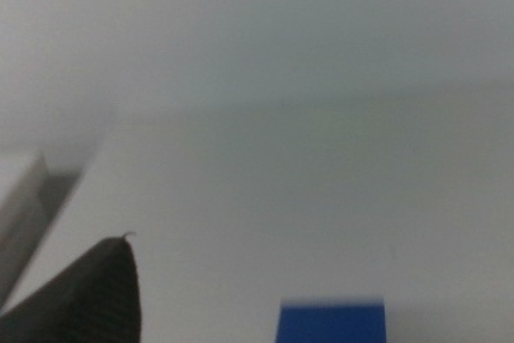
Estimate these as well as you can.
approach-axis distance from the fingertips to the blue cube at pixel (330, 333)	13.8 cm
